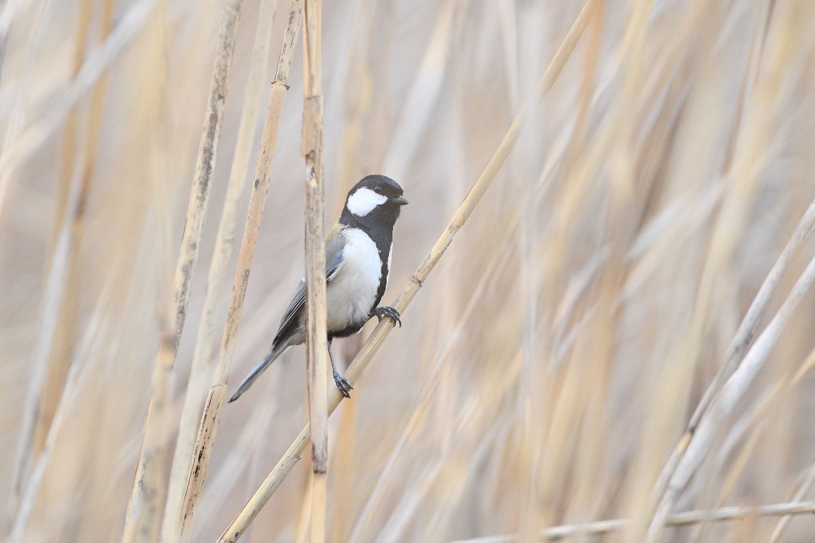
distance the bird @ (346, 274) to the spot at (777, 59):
20.5cm
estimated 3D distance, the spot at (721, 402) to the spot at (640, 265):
7.7cm
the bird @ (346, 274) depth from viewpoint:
40.3cm
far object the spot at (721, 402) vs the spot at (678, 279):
the spot at (678, 279)
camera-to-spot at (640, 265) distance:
34.6cm
